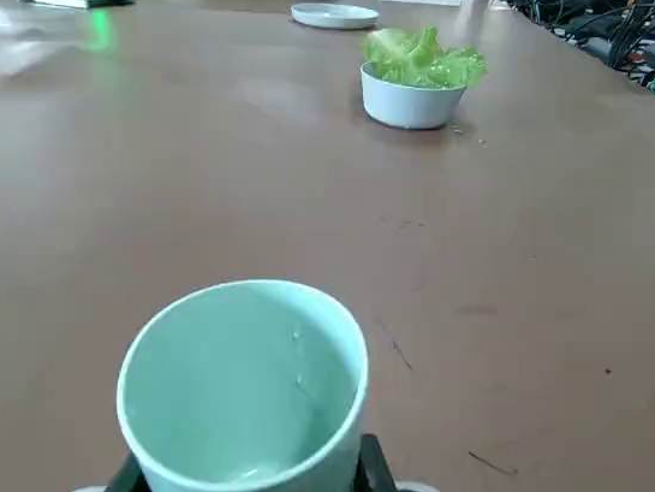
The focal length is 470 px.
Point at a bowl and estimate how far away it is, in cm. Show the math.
Position in the image: (409, 104)
Endpoints: (362, 90), (453, 113)
Size in the image = sqrt((453 - 362)^2 + (113 - 90)^2) = 94 px
True size: about 10.1 cm
Depth = focal length * true size / size in the image = 470 * 10.1 / 94 = 50.5 cm
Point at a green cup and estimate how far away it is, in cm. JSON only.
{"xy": [244, 404], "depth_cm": 16.7}
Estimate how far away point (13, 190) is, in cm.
35.9
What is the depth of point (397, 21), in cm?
102.0
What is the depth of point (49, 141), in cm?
43.2
